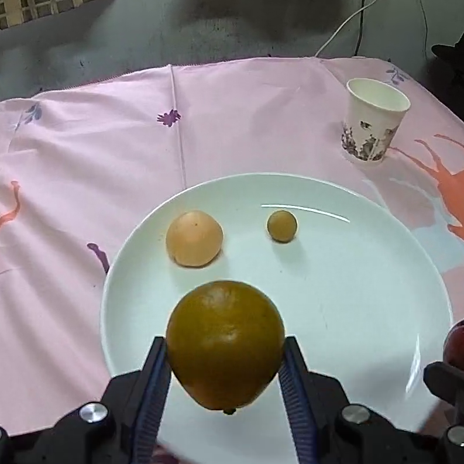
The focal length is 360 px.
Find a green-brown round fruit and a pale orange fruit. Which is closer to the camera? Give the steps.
Green-brown round fruit: pixel (224, 343), depth ≈ 9.9 cm
Pale orange fruit: pixel (194, 238), depth ≈ 27.1 cm
Compare the depths: 9.9 < 27.1
Answer: green-brown round fruit
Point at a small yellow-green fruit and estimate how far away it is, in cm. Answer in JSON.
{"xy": [282, 224], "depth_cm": 29.2}
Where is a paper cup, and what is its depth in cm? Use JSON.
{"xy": [375, 119], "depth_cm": 32.3}
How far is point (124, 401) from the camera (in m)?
0.085
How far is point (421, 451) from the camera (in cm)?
6.6
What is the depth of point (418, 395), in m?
0.201
